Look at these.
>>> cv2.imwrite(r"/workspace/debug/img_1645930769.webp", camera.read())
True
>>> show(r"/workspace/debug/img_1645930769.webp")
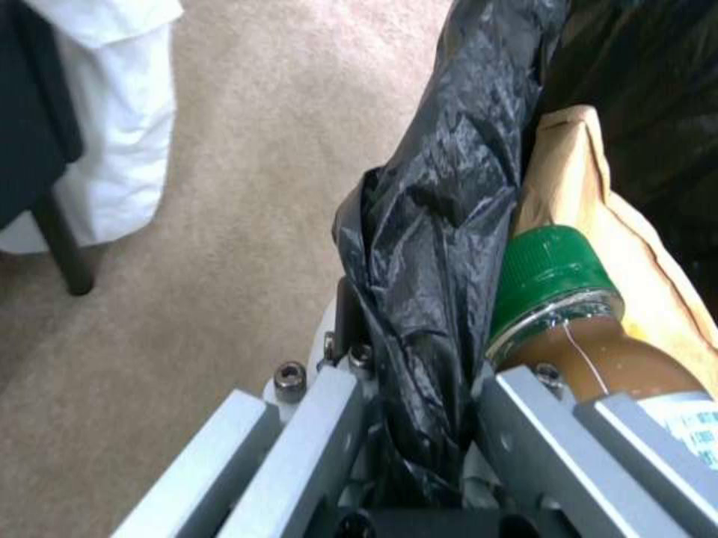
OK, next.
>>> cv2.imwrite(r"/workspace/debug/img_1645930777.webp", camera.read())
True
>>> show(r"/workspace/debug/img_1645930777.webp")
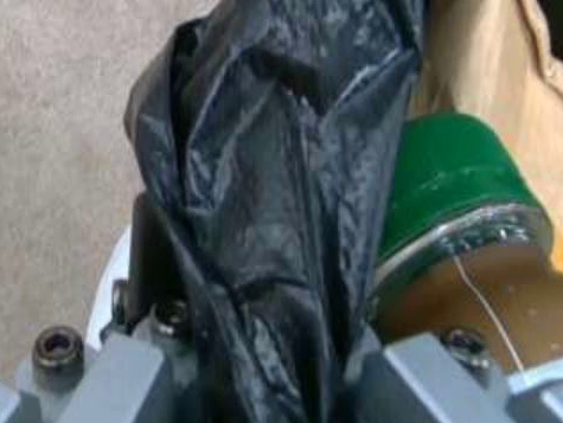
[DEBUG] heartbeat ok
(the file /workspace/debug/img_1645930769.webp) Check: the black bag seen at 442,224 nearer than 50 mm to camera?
no
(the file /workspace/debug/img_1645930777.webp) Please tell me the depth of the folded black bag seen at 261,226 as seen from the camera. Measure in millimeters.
94 mm
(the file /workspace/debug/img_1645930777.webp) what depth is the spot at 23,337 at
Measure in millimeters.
460 mm
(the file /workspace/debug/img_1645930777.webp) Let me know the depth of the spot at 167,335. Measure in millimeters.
99 mm
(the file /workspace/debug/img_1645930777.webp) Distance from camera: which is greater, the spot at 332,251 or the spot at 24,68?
the spot at 24,68
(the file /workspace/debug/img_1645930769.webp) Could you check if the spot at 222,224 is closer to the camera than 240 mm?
no
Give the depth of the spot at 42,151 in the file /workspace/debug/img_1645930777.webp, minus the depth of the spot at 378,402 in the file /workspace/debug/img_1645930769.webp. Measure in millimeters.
423 mm
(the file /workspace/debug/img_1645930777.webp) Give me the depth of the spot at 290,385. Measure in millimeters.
93 mm
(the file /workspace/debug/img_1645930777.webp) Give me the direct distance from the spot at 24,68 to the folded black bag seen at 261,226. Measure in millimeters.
515 mm
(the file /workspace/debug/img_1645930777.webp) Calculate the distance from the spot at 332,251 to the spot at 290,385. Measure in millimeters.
17 mm
